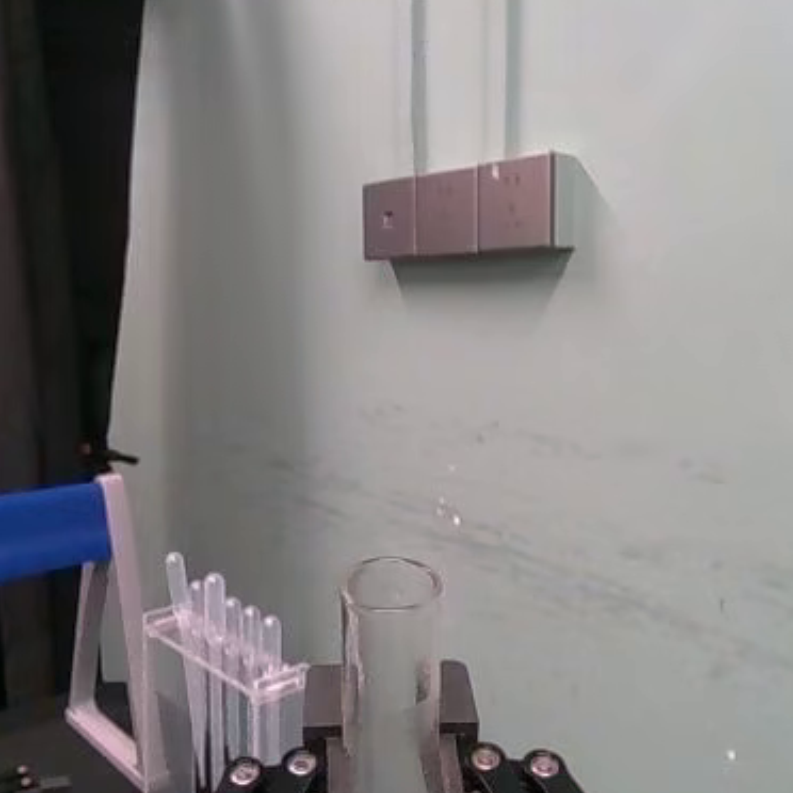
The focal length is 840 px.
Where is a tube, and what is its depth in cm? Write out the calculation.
Location: (378, 787)
Edges: (344, 707), (438, 707)
Span in the image = 438 − 344 = 94 px
Physical span ≈ 1.7 cm
Depth = focal length × physical span ÷ span in the image = 840 × 1.7 ÷ 94 = 15.2 cm
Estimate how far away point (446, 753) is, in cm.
14.8
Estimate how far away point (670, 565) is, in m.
0.729
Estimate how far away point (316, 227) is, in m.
1.094
